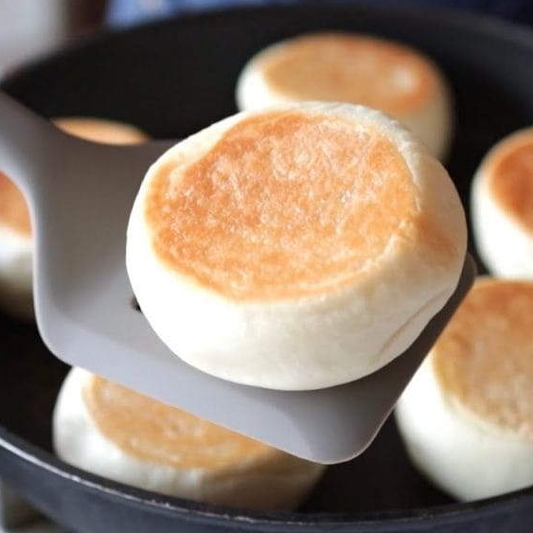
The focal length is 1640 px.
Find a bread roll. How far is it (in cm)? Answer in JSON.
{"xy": [295, 245], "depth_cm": 40.0}
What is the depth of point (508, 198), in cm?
57.3
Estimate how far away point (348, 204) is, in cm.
40.4
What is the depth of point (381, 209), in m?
0.40
